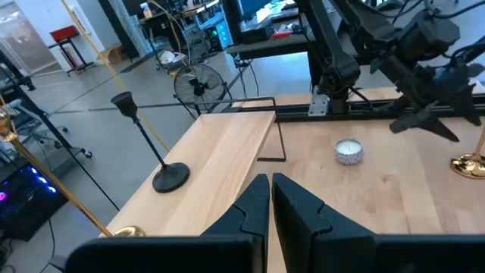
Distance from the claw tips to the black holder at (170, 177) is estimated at 13.6 in.
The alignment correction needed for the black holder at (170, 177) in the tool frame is 5.4 in left and 6.0 in down.
